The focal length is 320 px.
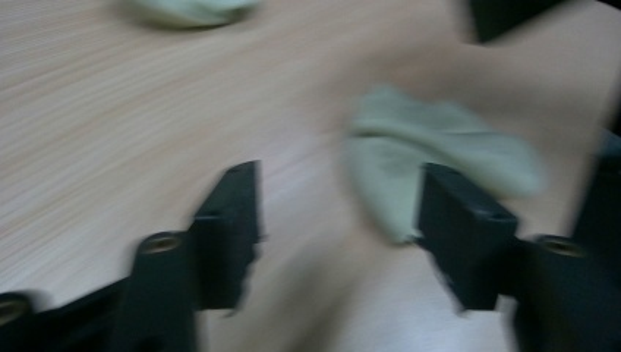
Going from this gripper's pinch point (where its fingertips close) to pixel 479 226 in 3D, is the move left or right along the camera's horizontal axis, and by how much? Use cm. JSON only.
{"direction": "right", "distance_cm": 2.8}

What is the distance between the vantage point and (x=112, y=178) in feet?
0.452

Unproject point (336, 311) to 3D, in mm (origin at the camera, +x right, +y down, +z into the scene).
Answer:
(10, 51, 120)

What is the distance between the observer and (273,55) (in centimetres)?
21.0

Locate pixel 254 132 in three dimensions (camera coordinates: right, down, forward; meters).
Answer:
(-0.030, -0.023, 0.167)

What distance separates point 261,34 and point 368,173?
131mm

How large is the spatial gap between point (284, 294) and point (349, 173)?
0.221 feet

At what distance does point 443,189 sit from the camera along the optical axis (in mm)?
85

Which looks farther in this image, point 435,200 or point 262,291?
point 262,291

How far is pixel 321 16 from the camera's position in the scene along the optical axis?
0.820ft

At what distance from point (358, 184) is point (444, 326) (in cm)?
7.0

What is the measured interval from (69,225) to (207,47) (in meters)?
0.132

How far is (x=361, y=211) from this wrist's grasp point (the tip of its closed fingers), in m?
0.038

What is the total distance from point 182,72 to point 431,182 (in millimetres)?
158

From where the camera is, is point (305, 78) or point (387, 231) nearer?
point (387, 231)

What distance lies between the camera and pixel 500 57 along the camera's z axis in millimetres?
258

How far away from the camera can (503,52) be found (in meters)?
0.265

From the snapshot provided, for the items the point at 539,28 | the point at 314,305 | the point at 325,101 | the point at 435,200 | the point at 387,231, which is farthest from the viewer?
the point at 539,28

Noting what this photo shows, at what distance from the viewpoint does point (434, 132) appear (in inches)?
7.11

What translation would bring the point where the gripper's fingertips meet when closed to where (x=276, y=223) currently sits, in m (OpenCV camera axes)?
(-0.024, 0.013, 0.024)

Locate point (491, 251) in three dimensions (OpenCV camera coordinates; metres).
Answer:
(0.040, 0.017, 0.070)

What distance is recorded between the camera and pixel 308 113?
182 millimetres

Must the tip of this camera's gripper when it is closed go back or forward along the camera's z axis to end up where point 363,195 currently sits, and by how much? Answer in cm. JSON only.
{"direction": "forward", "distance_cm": 4.0}

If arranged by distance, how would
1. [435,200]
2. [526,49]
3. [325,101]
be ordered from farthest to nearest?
[526,49] > [325,101] > [435,200]

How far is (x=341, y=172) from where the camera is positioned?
6.29 inches

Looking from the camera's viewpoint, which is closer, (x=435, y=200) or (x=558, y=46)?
(x=435, y=200)

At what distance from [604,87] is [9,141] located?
0.393 metres
